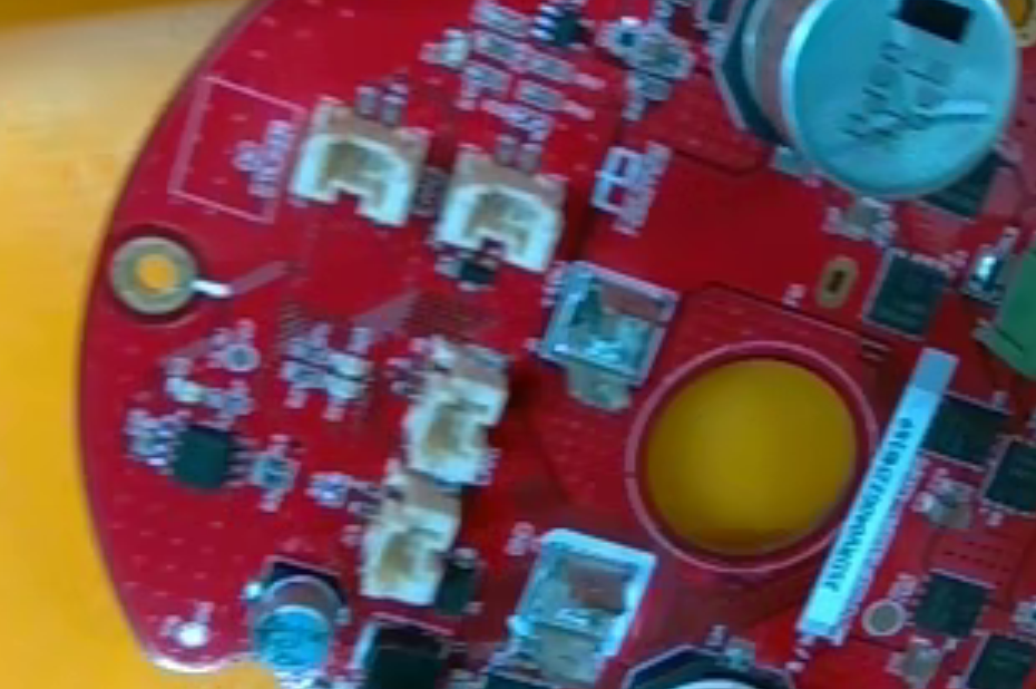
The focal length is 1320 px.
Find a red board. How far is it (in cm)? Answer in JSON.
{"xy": [399, 15], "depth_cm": 9.6}
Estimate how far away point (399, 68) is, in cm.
9.7
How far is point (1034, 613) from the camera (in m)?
0.120
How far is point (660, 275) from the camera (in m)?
0.105
